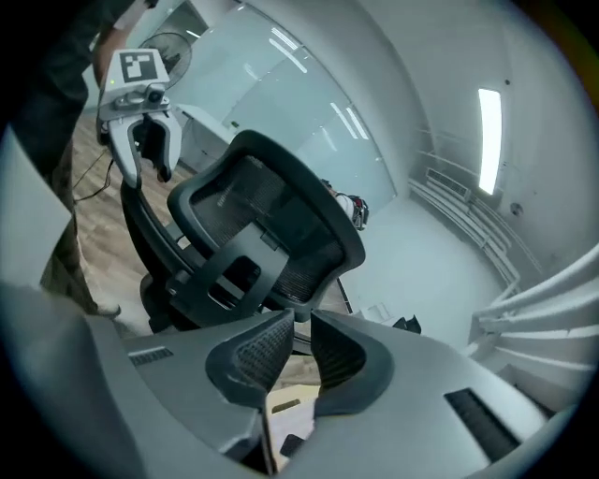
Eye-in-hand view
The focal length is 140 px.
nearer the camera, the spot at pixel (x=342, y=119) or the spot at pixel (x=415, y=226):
the spot at pixel (x=342, y=119)
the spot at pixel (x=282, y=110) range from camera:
1.61m
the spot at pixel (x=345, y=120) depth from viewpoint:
1.82m
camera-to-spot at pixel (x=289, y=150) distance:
2.02m
